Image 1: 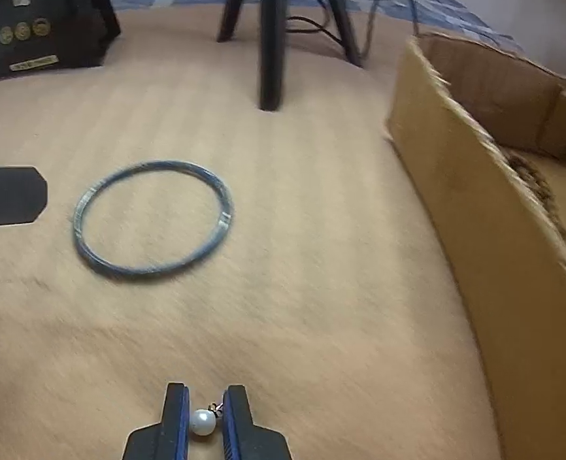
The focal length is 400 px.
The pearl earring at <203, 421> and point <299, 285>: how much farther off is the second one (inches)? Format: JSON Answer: {"estimate_in": 1.7}
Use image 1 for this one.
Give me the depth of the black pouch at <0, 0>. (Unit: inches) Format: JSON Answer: {"estimate_in": 9.2}
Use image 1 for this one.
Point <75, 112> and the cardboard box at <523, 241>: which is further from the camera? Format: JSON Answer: {"estimate": "point <75, 112>"}
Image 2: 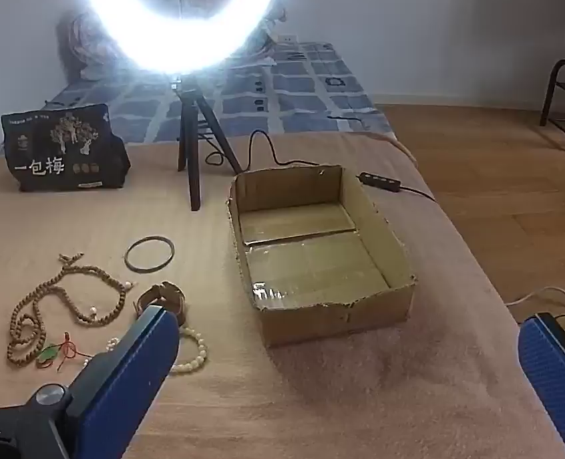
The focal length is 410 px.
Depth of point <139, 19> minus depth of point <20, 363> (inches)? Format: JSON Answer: {"estimate_in": 5.3}
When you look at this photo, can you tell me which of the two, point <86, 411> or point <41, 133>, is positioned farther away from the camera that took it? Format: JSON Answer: {"estimate": "point <41, 133>"}
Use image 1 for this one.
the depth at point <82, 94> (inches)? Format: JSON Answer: {"estimate_in": 9.8}
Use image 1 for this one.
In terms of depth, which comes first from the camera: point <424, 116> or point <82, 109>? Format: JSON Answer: {"estimate": "point <424, 116>"}
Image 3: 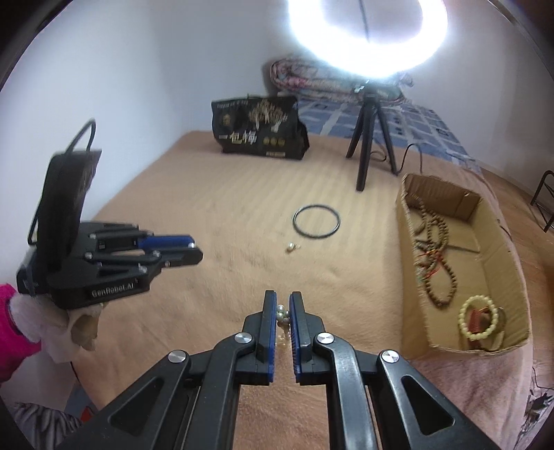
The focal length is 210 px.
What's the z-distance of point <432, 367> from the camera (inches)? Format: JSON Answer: {"estimate_in": 6.0}
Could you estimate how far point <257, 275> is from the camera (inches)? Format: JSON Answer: {"estimate_in": 10.3}
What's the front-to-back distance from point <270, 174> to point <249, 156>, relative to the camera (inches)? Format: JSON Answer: {"estimate_in": 2.9}
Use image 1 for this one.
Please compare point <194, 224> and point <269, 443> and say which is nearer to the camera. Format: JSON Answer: {"estimate": "point <269, 443>"}
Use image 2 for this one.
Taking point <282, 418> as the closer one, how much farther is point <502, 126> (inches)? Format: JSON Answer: {"estimate_in": 54.0}
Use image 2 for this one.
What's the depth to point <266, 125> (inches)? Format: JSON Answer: {"estimate_in": 35.6}
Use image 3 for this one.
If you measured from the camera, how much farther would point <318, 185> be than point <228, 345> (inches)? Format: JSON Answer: {"estimate_in": 12.0}
